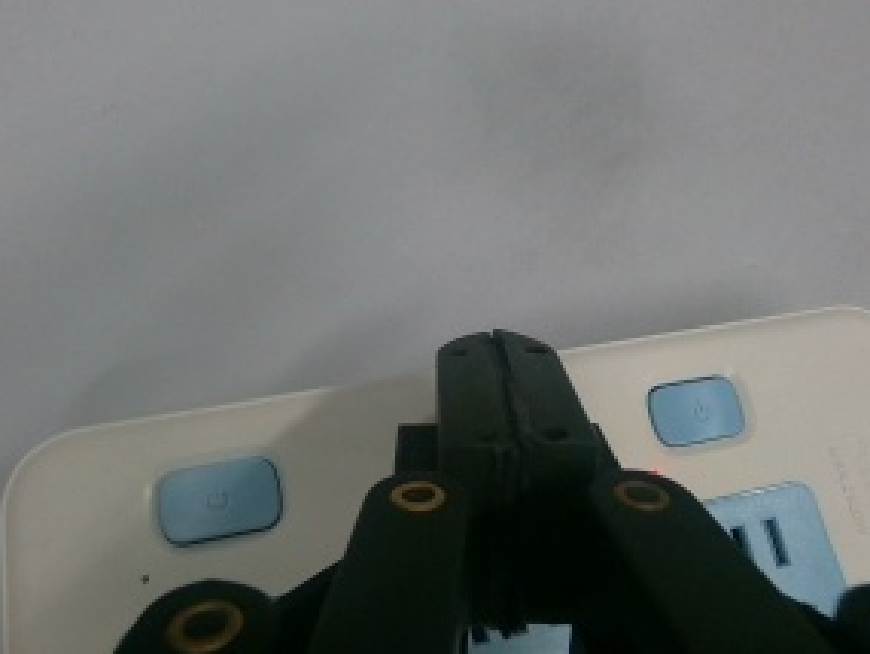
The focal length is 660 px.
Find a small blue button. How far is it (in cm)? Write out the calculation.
Position in the image: (220, 497)
Edges: (160, 512), (277, 489)
Apparent size = √((277 - 160)² + (512 - 489)²) = 119 px
Physical size ≈ 1.8 cm
Depth = focal length × physical size / apparent size = 660 × 1.8 / 119 = 10.0 cm
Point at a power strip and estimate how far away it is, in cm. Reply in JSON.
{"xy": [771, 409], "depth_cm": 12.1}
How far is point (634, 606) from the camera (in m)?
0.060
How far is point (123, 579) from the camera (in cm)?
9.7
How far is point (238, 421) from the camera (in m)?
0.106
